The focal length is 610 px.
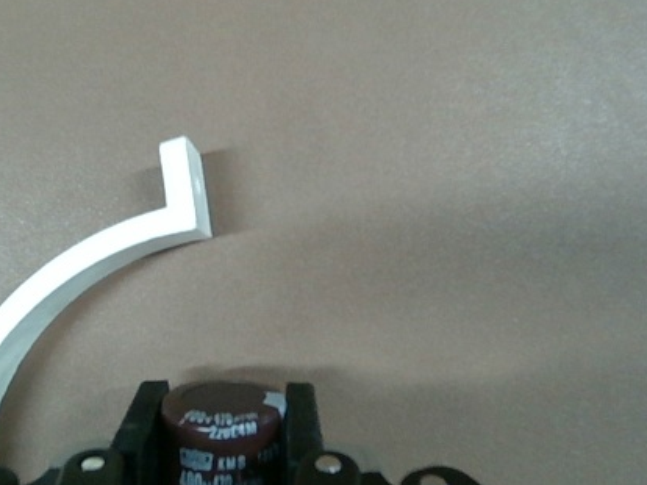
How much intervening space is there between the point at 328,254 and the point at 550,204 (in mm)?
67

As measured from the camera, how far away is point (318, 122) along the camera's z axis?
0.181 meters

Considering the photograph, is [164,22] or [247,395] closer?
[247,395]

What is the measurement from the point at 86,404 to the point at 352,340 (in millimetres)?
80

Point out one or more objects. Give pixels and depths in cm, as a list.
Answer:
- dark brown capacitor (222, 456): 13.2 cm

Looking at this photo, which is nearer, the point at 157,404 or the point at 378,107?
the point at 157,404

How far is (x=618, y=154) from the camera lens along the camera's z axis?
187mm

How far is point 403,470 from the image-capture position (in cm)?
18.0

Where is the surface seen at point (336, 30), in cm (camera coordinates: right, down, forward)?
(0.4, -6.4, 18.2)

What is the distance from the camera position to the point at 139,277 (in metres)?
0.175

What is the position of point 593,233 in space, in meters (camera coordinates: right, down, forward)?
(0.079, -0.003, 0.186)

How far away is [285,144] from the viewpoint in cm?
18.0

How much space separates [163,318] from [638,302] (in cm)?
13.9

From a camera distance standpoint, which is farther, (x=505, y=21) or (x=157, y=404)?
(x=505, y=21)

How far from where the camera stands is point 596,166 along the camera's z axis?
18.7cm

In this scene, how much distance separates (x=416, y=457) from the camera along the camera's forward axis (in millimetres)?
180

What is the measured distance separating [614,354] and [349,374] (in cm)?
7.7

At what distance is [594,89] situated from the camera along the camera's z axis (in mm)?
187
